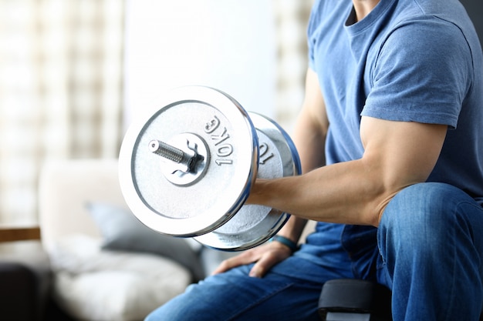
**How wide is the dumbbell near <204, 168>, so I know how far to open the claw?
A) 0.22 m
B) 0.80 m
C) 0.42 m**
A) 0.22 m

**camera to the dumbbell near <204, 168> distance pls
A) 1.35 m
B) 0.74 m**
A) 1.35 m

